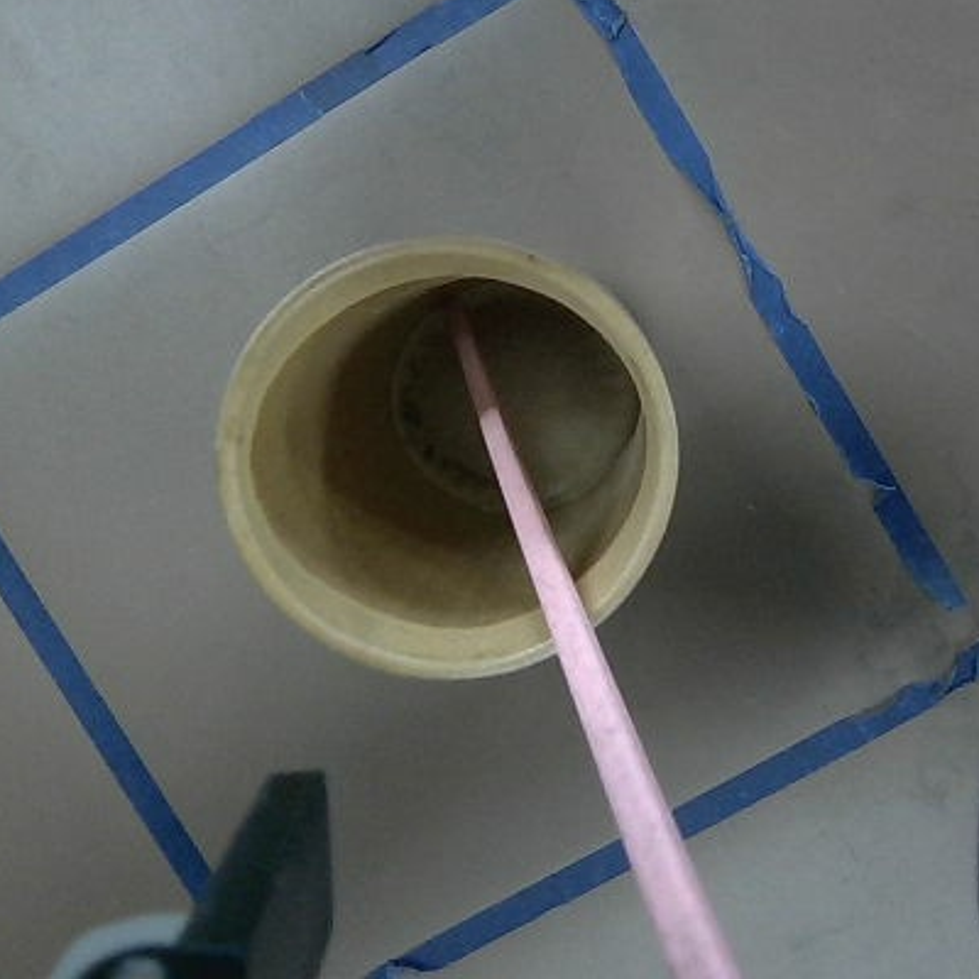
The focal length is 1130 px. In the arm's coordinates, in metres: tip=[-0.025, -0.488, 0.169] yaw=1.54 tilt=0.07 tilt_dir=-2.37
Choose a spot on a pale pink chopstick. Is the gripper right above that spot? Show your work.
Pale pink chopstick: pixel (684, 916)
Going straight down, the gripper lands at: (651, 809)
Error right in the image ~ 0.003 m
Error up in the image ~ -0.006 m
Image right, in the arm's axes = (cos(yaw), sin(yaw)) = (cos(1.54), sin(1.54)) = (0.031, 1.000)
Image up, in the arm's axes = (-sin(yaw), cos(yaw)) = (-1.000, 0.031)
Move = error right * image right + error up * image up = 0.003 * (0.031, 1.000) + (-0.006) * (-1.000, 0.031) = (0.006, 0.003) m
New position = tip + move = (-0.025, -0.488) + (0.006, 0.003) = (-0.019, -0.485) m
Length of the move = sqrt(0.006**2 + 0.003**2) = 0.007 m
Lined up (within 0.02 m)? 0.007 < 0.02, so yes
